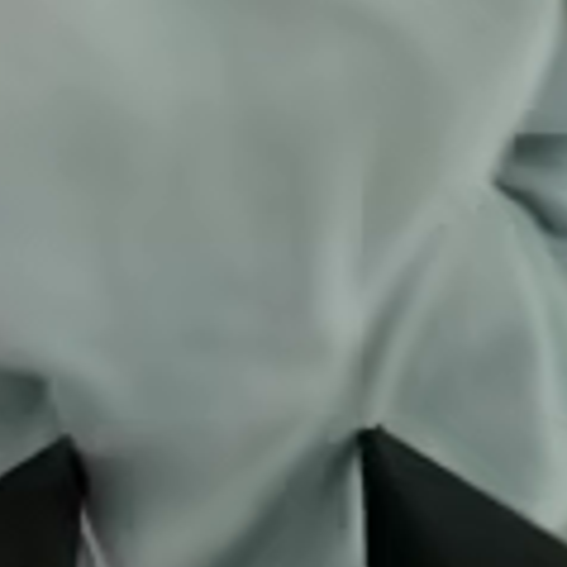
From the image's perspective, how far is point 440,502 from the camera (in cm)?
16.2

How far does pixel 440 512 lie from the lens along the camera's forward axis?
0.159m

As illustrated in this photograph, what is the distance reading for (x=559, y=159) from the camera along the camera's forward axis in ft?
0.919

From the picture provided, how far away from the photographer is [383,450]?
185 millimetres

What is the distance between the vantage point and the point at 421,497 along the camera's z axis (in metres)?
0.165
